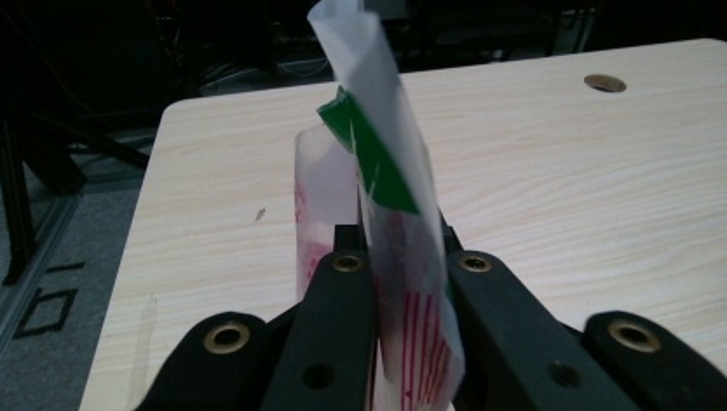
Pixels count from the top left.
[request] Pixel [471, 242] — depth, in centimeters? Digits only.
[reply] 30.3
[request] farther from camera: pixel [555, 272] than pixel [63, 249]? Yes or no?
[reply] no
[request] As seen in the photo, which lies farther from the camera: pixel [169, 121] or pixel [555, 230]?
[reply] pixel [169, 121]
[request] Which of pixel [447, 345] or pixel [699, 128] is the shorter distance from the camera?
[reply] pixel [447, 345]
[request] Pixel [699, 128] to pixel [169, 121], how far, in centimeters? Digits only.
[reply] 59.0
